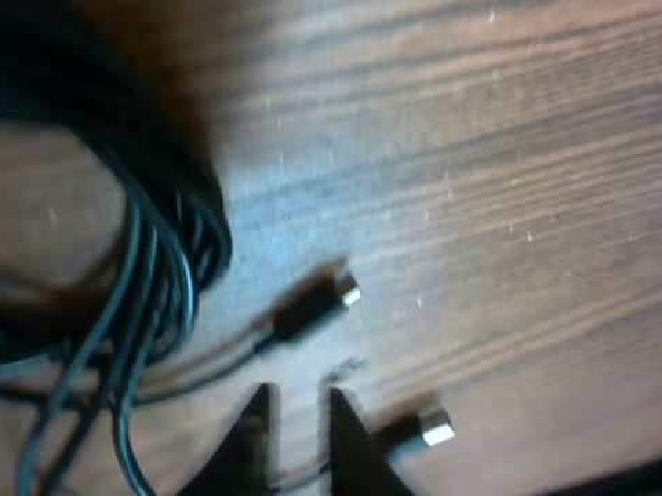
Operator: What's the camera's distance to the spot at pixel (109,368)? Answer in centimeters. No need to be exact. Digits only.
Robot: 14
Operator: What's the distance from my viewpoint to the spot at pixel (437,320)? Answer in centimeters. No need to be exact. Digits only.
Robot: 17
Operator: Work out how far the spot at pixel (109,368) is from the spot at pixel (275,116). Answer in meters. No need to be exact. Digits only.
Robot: 0.09
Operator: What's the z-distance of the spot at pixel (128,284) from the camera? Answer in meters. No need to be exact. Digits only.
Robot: 0.12
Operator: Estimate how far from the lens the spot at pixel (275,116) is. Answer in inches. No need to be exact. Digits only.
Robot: 4
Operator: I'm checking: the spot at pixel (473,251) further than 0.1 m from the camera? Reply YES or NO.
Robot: YES
